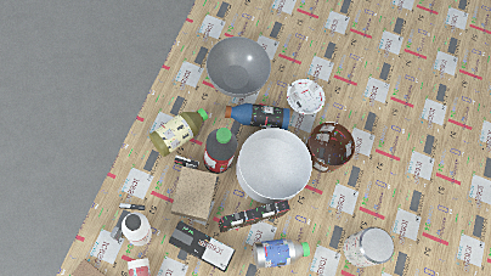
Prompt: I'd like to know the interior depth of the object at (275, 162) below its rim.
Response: About 6.4cm.

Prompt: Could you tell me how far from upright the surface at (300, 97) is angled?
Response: About 90 degrees.

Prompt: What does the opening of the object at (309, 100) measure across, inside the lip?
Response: About 8.6cm.

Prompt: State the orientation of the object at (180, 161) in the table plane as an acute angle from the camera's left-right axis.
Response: About 15 degrees.

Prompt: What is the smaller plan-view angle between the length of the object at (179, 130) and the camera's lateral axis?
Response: About 39 degrees.

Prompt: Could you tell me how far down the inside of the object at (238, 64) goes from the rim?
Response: About 6.4cm.

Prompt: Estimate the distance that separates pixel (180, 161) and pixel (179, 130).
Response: About 7.0cm.

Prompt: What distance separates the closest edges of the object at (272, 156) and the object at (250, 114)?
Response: About 1.5cm.

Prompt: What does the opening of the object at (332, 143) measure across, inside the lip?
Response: About 10.4cm.

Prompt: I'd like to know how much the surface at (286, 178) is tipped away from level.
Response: About 0 degrees.

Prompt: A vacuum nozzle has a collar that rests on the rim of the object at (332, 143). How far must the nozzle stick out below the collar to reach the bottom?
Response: About 6.7cm.

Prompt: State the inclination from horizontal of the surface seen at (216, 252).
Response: About 0 degrees.

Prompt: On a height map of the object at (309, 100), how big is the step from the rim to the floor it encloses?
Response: About 2.2cm.

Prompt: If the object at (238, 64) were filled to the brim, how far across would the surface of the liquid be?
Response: About 15.5cm.

